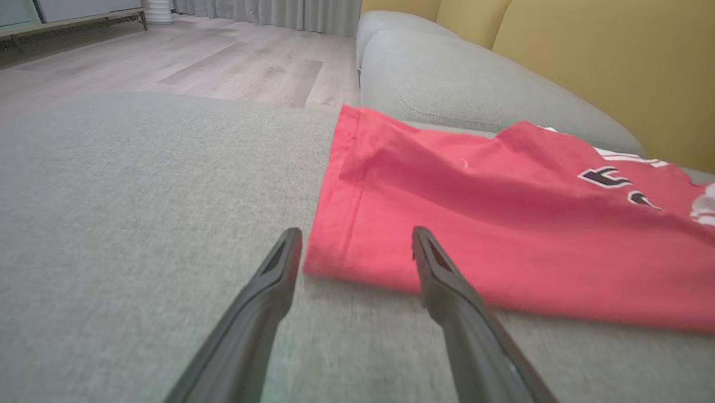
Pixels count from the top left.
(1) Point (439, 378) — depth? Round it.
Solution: Point (439, 378) sits about 4 in away.
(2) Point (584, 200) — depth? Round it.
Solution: Point (584, 200) sits about 7 in away.
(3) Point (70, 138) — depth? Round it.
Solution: Point (70, 138) sits about 8 in away.
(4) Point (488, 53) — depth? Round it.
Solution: Point (488, 53) sits about 40 in away.
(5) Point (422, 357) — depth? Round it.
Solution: Point (422, 357) sits about 4 in away.
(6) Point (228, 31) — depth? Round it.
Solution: Point (228, 31) sits about 100 in away.
